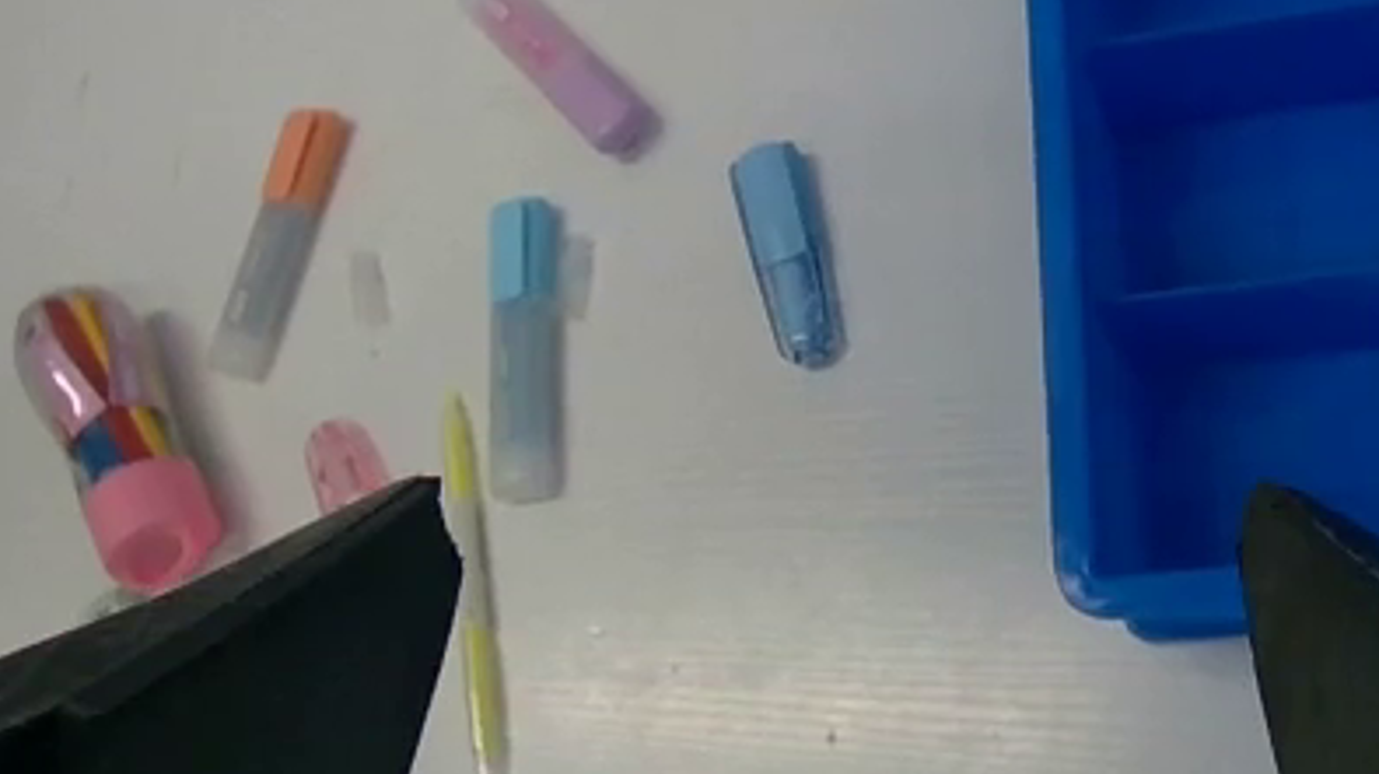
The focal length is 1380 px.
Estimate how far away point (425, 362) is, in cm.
52.8
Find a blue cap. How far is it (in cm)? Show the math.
Position in the image: (526, 225)
Endpoints: (525, 197), (525, 299)
Apparent size = 299 - 197 = 102 px
Actual size ~ 4.0 cm
Distance from the camera = focal length * actual size / apparent size = 1380 * 4.0 / 102 = 54.1 cm
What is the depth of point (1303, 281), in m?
0.370
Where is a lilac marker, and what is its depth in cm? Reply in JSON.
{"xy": [509, 15], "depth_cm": 55.9}
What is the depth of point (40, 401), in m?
0.534
